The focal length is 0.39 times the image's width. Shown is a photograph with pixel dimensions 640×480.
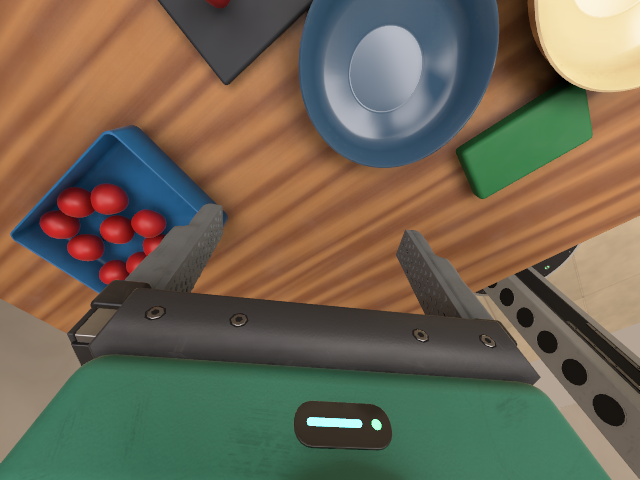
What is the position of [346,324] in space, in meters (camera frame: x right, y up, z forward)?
(0.007, -0.024, 0.074)

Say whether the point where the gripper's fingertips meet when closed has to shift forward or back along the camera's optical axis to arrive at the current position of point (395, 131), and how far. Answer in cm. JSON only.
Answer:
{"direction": "forward", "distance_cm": 15.4}

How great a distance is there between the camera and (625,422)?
60.2 cm

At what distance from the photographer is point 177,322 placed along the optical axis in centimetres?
6.6

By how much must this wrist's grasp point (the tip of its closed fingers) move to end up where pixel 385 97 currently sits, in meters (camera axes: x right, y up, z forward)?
(0.079, 0.160, 0.141)

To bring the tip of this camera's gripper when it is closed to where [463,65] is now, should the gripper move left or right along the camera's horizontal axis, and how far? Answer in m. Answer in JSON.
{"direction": "right", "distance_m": 0.154}

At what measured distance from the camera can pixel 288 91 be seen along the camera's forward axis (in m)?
0.306

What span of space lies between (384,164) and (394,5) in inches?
5.92

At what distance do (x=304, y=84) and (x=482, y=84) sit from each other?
0.179m

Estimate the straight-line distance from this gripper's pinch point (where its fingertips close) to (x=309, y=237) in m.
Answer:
0.245

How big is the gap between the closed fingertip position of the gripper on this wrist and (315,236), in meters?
0.244

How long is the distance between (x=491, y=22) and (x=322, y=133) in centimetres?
18.0

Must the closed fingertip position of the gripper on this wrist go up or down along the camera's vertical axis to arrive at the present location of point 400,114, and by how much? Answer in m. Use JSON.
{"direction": "up", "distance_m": 0.143}

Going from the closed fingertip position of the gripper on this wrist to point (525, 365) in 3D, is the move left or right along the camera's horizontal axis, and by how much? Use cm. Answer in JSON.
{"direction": "right", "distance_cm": 5.9}

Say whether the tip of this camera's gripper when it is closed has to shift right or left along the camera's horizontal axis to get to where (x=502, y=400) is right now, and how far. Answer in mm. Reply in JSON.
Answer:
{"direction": "right", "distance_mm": 45}

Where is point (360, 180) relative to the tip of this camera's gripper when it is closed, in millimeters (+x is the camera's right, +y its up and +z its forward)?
(59, 77, 199)

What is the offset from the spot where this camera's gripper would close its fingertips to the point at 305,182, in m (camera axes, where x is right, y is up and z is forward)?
(-0.017, 0.074, 0.199)

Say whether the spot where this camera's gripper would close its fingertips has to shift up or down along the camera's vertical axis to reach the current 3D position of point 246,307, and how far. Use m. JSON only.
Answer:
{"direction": "down", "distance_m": 0.024}

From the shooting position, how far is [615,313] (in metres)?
1.708

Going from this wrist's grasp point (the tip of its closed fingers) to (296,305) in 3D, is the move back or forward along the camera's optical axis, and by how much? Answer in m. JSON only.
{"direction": "back", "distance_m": 0.088}
